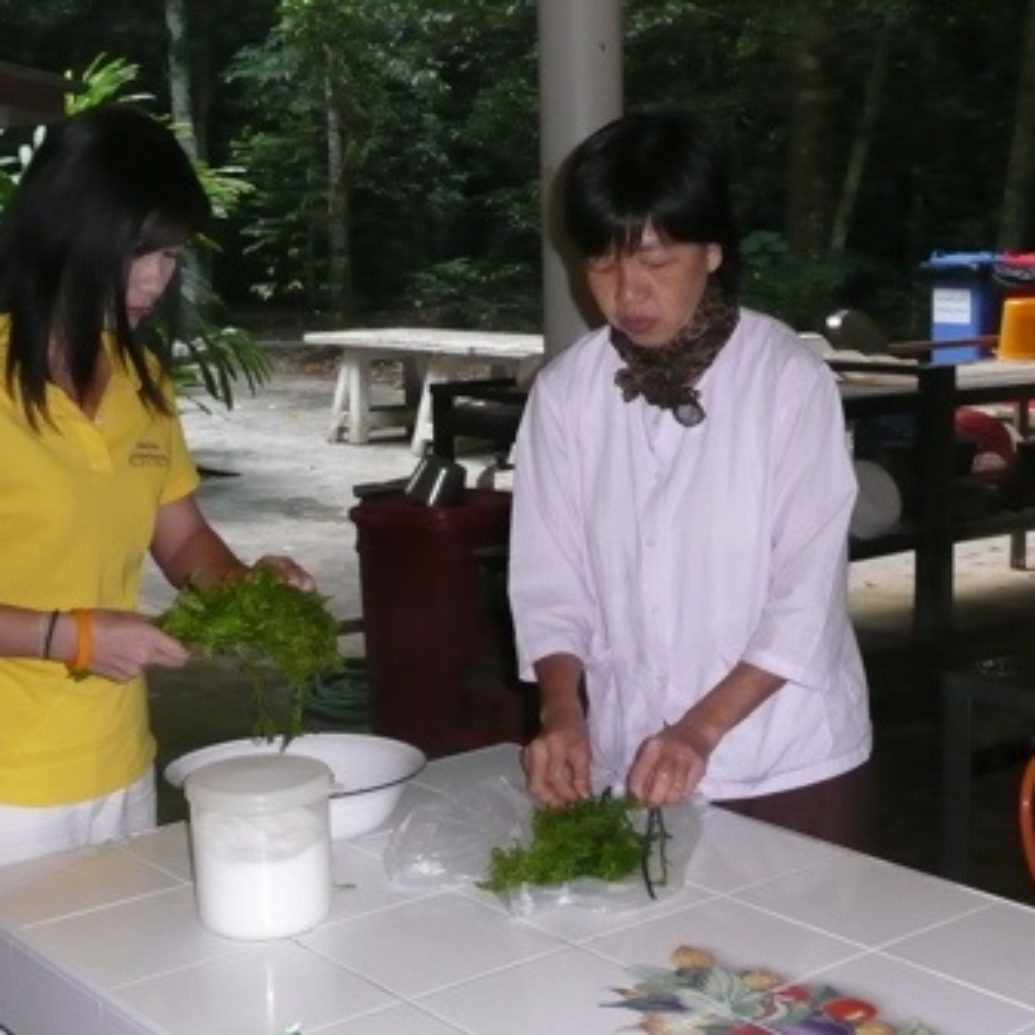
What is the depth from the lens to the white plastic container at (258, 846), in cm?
169.4
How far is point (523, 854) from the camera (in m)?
1.865
